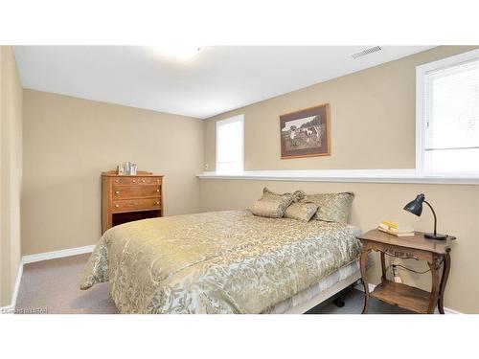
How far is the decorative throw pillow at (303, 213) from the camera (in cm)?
267.6
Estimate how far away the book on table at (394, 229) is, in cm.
211.3
